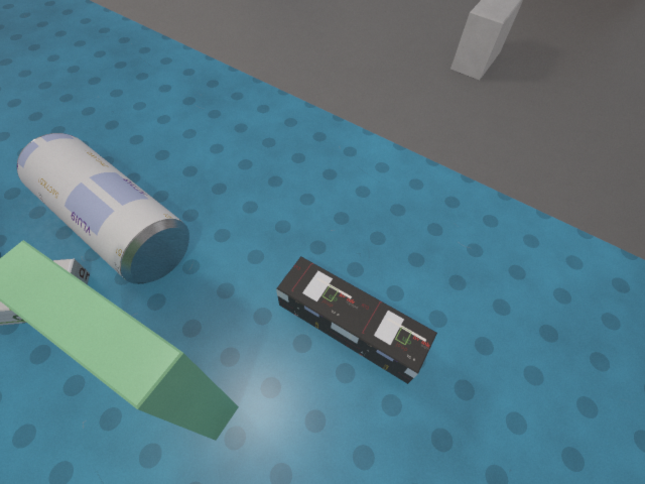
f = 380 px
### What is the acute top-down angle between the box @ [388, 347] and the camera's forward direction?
approx. 60°

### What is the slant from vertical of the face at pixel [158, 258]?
approx. 0°

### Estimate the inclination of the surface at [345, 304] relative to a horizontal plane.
approx. 0°

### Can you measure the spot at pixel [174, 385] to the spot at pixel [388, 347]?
approx. 5.0 inches

